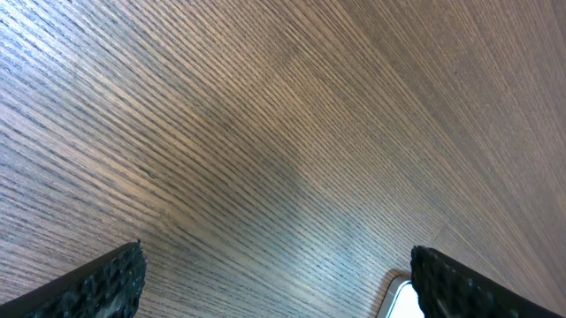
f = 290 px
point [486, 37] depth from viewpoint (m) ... 0.194
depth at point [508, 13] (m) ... 0.200
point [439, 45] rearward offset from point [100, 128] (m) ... 0.070
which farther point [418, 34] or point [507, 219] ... point [507, 219]
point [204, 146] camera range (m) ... 0.123
